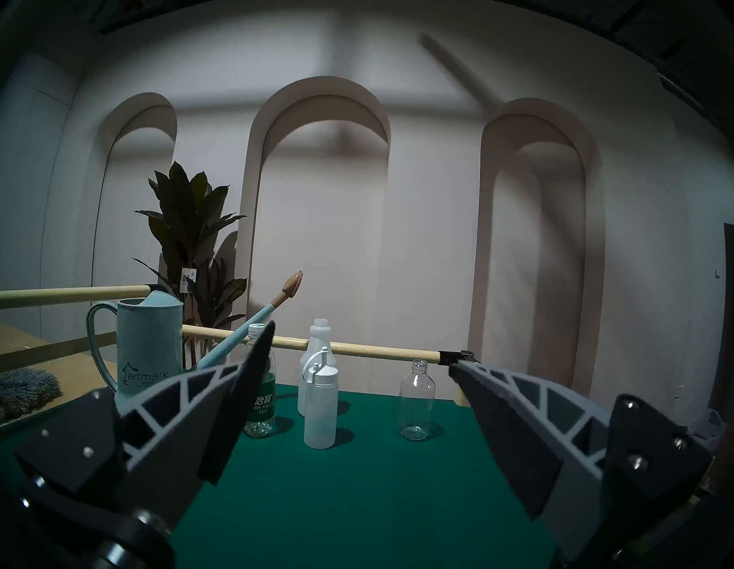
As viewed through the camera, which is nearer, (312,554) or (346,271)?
(312,554)

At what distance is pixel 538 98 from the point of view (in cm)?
144.4

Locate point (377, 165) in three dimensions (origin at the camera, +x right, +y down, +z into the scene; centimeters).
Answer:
(9.0, -72.1, 166.1)

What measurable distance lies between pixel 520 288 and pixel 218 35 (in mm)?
2550

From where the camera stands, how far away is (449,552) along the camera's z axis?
9.50 inches

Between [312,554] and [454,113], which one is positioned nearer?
[312,554]

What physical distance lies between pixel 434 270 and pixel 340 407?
3.416 feet

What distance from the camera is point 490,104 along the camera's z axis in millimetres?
1454

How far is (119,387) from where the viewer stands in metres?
0.409

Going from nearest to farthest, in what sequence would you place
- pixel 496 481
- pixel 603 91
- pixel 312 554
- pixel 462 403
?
pixel 312 554
pixel 496 481
pixel 462 403
pixel 603 91

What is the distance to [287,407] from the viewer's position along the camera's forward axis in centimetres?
55.6

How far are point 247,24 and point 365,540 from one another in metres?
2.451

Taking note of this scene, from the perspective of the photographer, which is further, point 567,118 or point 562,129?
point 562,129

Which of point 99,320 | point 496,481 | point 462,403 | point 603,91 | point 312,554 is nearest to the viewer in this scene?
point 312,554

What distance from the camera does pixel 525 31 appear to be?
144.4 cm

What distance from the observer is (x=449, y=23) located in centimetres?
145.9

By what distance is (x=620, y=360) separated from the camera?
4.617ft

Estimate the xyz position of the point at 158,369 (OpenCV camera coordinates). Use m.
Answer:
(-0.340, 0.142, 0.424)

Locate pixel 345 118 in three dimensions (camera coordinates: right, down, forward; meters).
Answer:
(-0.106, -1.035, 1.669)

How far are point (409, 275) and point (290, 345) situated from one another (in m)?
0.948

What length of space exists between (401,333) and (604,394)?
4.218 ft

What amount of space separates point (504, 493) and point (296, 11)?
7.978ft
